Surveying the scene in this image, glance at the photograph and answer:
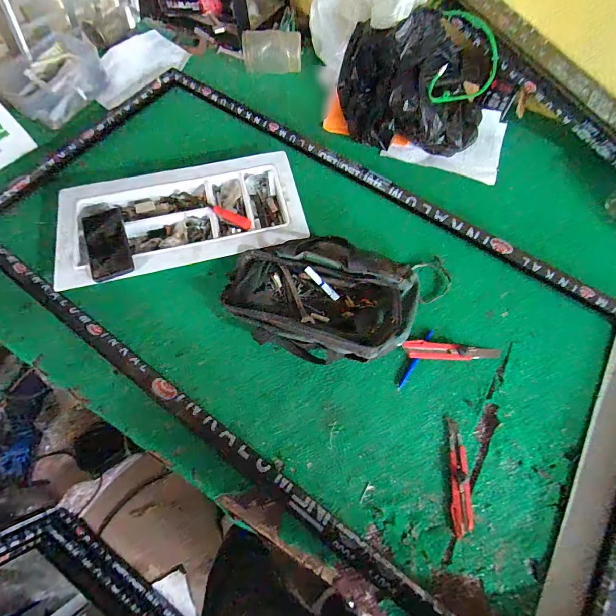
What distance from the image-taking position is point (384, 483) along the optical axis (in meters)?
0.590

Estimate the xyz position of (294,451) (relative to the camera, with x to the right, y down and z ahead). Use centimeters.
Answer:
(-2.1, 24.8, 61.7)

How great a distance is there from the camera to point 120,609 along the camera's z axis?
3.361 feet

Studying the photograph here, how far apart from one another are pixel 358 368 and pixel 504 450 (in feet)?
0.949

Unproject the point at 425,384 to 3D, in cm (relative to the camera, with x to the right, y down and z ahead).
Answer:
(21.9, 14.2, 64.2)

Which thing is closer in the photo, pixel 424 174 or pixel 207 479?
pixel 207 479

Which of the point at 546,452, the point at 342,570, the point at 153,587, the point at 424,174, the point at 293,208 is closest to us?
the point at 342,570

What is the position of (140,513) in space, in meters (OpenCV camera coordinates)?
(-0.525, 0.648, 1.158)

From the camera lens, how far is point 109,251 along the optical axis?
0.724 meters

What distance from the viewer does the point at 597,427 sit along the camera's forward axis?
58.3cm

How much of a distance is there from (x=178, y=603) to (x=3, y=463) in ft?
2.283

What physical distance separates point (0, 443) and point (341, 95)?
149.4 centimetres

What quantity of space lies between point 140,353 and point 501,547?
2.307 feet

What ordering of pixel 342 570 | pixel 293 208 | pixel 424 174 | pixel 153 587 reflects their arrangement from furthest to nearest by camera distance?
pixel 153 587 > pixel 424 174 > pixel 293 208 > pixel 342 570

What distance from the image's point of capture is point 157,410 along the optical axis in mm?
637

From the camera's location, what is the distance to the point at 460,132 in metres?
0.809

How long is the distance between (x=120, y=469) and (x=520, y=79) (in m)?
1.580

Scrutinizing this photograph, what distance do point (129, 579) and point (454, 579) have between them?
0.953m

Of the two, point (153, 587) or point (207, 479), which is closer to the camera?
point (207, 479)

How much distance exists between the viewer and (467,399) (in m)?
0.633

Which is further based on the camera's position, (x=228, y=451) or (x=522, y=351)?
(x=522, y=351)

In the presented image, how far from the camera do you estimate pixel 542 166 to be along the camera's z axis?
3.029 feet

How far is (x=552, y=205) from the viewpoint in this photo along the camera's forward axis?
97.2cm
